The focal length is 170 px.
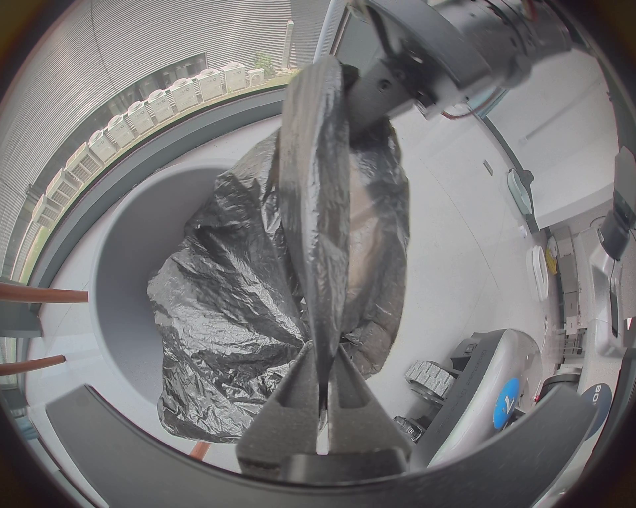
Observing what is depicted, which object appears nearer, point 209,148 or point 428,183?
point 209,148

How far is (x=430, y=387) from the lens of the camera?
0.843 feet

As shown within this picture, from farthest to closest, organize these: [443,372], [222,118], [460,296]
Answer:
1. [460,296]
2. [222,118]
3. [443,372]

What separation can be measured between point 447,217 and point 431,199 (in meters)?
0.091

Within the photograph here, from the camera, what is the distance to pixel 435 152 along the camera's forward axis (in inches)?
24.27

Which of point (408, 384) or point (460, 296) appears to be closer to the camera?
point (408, 384)

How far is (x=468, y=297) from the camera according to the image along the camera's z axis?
0.471m

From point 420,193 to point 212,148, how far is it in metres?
0.661

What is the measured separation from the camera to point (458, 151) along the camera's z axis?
2.319 feet

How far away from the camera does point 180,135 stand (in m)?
0.316

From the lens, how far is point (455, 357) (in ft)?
1.096

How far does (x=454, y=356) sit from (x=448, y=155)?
34.50 inches

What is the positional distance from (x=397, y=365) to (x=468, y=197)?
768 mm

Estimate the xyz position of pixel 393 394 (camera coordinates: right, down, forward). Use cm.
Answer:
(19.7, 36.2, 34.3)

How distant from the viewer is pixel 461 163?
67.7 centimetres

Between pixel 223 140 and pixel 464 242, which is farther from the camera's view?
pixel 464 242

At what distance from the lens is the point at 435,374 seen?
27.4 centimetres

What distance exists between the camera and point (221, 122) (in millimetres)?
358

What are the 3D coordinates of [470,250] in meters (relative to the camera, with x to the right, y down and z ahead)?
(0.592, -0.016, 0.525)

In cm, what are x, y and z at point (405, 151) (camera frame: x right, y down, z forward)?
(33.8, -39.3, 55.2)

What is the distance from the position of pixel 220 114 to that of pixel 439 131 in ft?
3.449

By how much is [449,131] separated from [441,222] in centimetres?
80.5

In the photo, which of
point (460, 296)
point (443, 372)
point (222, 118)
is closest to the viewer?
point (443, 372)
